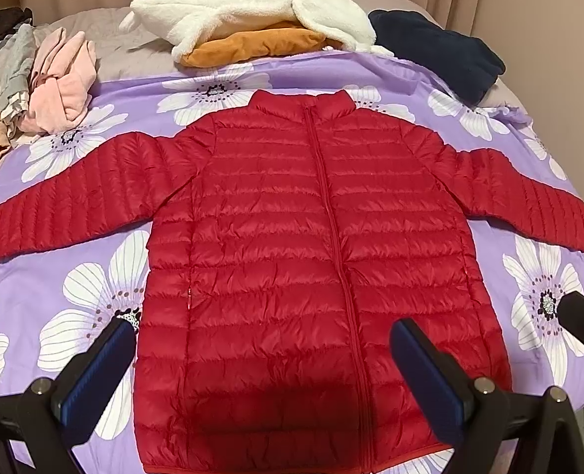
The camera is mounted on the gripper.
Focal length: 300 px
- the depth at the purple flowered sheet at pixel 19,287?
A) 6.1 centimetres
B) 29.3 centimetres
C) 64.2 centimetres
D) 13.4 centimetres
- B
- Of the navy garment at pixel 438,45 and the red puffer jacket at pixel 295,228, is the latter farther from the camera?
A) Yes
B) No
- B
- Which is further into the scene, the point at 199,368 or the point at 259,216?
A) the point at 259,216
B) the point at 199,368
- A
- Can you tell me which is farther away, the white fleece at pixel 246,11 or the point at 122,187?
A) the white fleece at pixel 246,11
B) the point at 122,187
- A
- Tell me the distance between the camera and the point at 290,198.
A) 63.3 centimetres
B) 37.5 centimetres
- B
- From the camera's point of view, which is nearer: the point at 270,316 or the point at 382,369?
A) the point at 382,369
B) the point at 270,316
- A
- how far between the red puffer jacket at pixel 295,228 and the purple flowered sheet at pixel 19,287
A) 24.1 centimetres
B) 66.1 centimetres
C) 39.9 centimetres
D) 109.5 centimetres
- C
